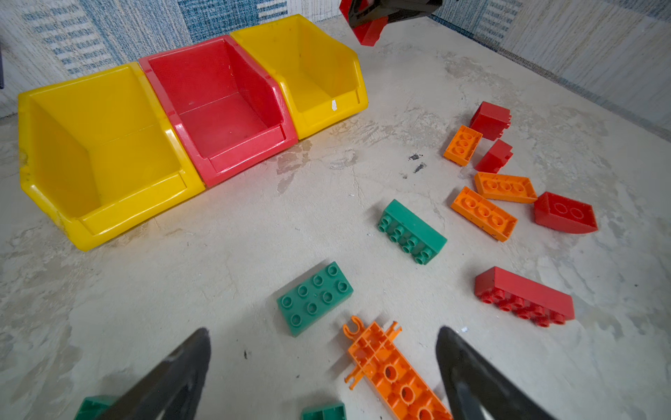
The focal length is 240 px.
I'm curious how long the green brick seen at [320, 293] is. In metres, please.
0.062 metres
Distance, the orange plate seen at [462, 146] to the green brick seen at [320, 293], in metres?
0.272 metres
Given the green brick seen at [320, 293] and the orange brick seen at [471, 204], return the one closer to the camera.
The green brick
